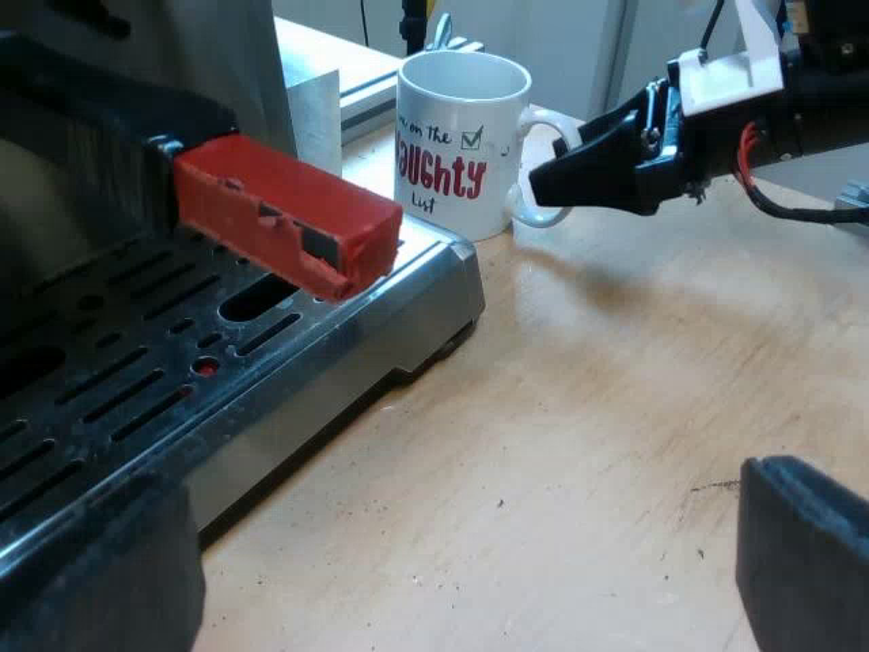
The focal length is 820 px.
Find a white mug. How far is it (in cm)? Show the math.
Location: (462, 143)
Edge pixels: (483, 238), (492, 55)
Span in the image = sqrt((492 - 483)^2 + (238 - 55)^2) = 183 px
Real span: about 11.7 cm
Depth = focal length * real span / span in the image = 820 * 11.7 / 183 = 52.4 cm
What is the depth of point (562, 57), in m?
1.122
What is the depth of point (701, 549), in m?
0.348
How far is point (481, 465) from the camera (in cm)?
37.7
